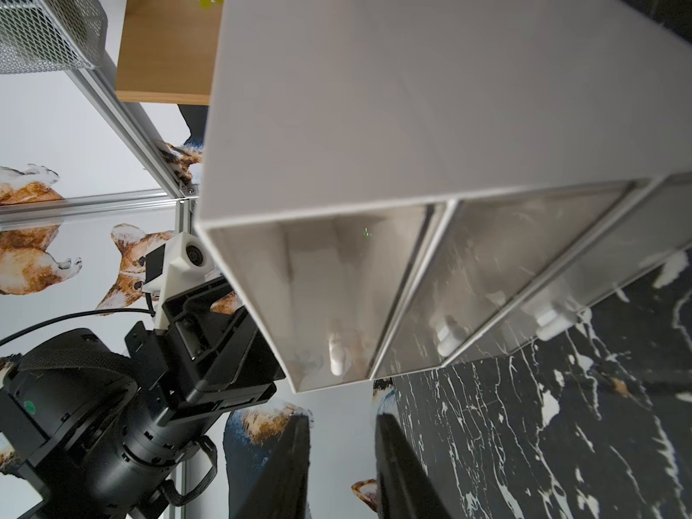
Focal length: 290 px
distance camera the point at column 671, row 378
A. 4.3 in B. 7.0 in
A. 4.3 in
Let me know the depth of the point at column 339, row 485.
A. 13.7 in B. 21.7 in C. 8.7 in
B. 21.7 in
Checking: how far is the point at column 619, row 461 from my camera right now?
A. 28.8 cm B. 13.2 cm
B. 13.2 cm
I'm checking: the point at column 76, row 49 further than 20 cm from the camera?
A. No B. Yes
B. Yes
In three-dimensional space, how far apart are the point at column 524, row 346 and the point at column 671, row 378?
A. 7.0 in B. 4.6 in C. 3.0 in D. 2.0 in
C. 3.0 in
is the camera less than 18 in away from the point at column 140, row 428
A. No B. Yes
B. Yes
